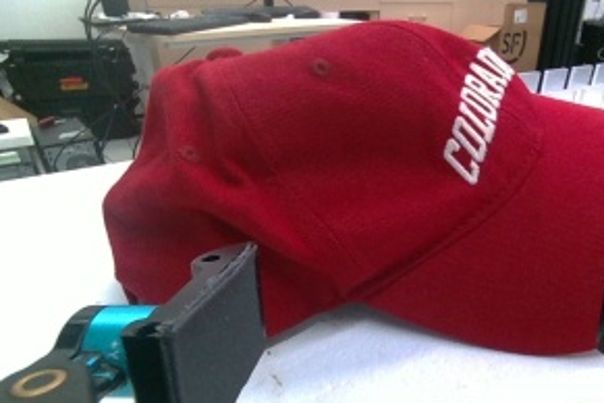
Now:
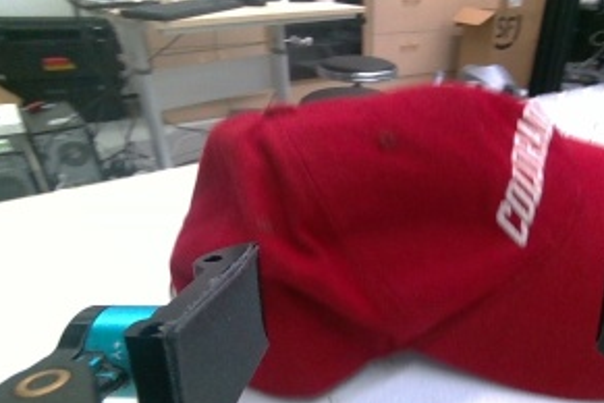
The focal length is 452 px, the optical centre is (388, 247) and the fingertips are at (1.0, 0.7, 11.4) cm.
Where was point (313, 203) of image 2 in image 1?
[240, 130]
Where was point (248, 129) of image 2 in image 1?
[184, 67]
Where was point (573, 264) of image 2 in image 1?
[531, 209]
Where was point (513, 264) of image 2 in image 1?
[464, 205]
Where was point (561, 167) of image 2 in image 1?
[518, 109]
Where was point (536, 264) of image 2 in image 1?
[489, 206]
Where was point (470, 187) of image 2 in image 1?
[412, 121]
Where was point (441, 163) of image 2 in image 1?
[380, 93]
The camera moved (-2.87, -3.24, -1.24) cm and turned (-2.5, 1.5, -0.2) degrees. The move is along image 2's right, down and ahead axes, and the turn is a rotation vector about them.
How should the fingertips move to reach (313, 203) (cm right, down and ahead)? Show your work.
In image 1: (240, 130)
Lens distortion: small
Without the rotation = (240, 130) rotated by (2.5, -1.5, 0.2) degrees = (225, 107)
Parallax in y = 107 − 203 = -96 px
Pixels from centre = 107 − 247 = -140 px
Depth = (focal length × move down − pixels from centre × move ahead) / parallax = (452 × (-3.24) − (-140) × (-1.24)) / (-96) = (-1464.48 − 173.6) / (-96) = -1638.08 / (-96) = 17.1 cm
Right of the camera = (x − centre x) × depth / focal length = (313 − 388) × 17.1 / 452 = -2.8 cm
Down from the camera = (y − centre y) × depth / focal length = (203 − 247) × 17.1 / 452 = -1.7 cm
From the fingertips = (right, down, depth) − fingertips = (-2.8, -1.7, 17.1) − (1.0, 0.7, 11.4) = (-3.8, -2.4, 5.7) cm
Between the fingers? no
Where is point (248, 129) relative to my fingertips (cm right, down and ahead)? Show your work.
In image 1: (184, 67)
Lens distortion: small
Without the rotation = (184, 67) rotated by (2.5, -1.5, 0.2) degrees = (166, 41)
Parallax in y = 41 − 129 = -88 px
Pixels from centre = 41 − 247 = -206 px
Depth = (focal length × move down − pixels from centre × move ahead) / parallax = (452 × (-3.24) − (-206) × (-1.24)) / (-88) = (-1464.48 − 255.44) / (-88) = -1719.92 / (-88) = 19.5 cm
Right of the camera = (x − centre x) × depth / focal length = (248 − 388) × 19.5 / 452 = -6.0 cm
Down from the camera = (y − centre y) × depth / focal length = (129 − 247) × 19.5 / 452 = -5.1 cm
From the fingertips = (right, down, depth) − fingertips = (-6.0, -5.1, 19.5) − (1.0, 0.7, 11.4) = (-7.0, -5.8, 8.1) cm
Between the fingers? no
